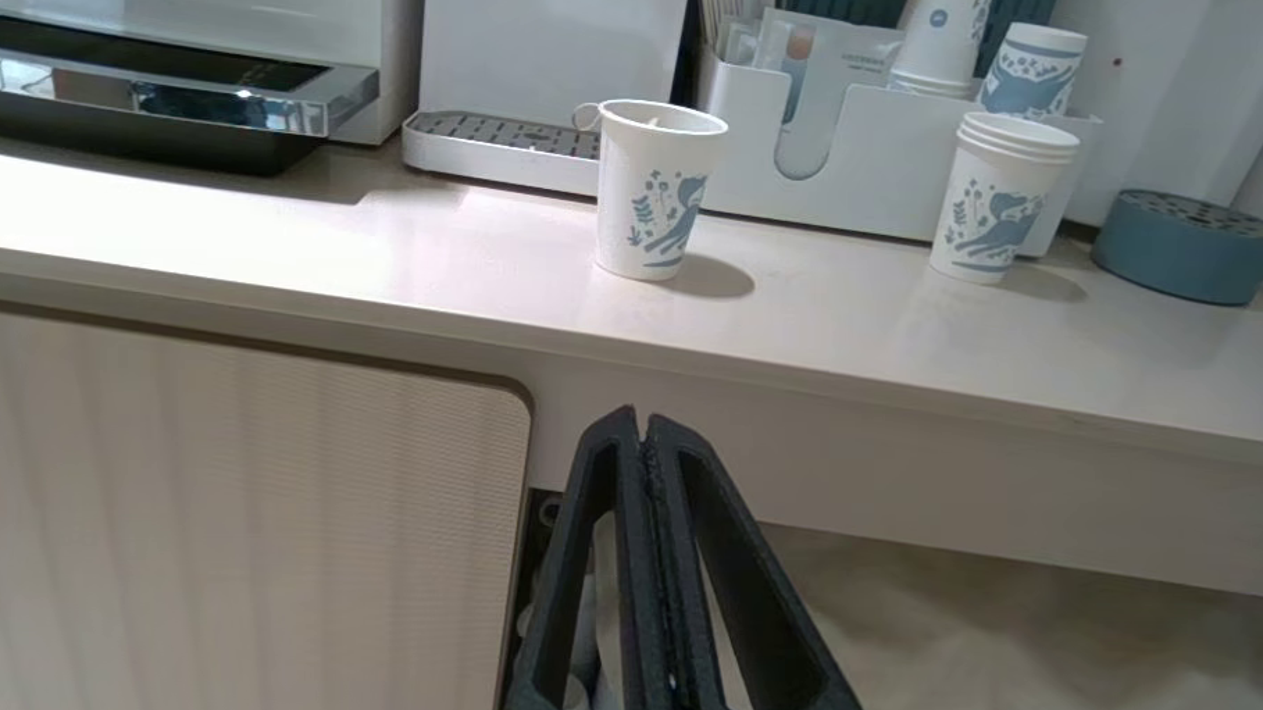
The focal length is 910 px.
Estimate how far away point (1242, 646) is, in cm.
77.2
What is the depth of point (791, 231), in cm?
66.5
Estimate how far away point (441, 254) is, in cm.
53.2
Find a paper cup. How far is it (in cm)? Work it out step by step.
Position in the image: (1028, 82)
Endpoints: (993, 60), (1073, 84)
Span in pixels = sqrt((1073 - 993)^2 + (84 - 60)^2) = 84 px
True span ≈ 5.7 cm
Distance from the camera = focal length * true span / span in pixels = 910 * 5.7 / 84 = 61.8 cm
